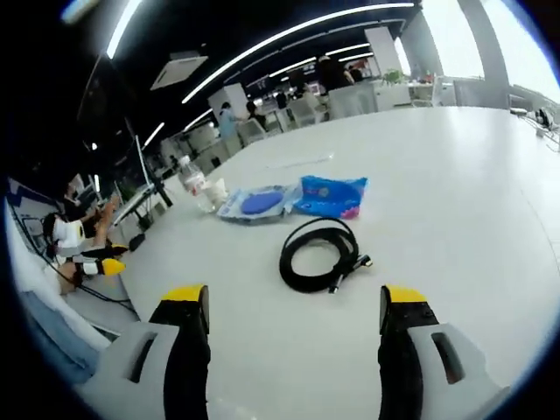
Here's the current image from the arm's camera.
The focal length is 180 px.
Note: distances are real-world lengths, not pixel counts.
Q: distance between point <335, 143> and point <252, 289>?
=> 53.9 cm.
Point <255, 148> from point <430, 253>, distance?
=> 105.5 cm.
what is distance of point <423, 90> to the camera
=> 224.9 cm.
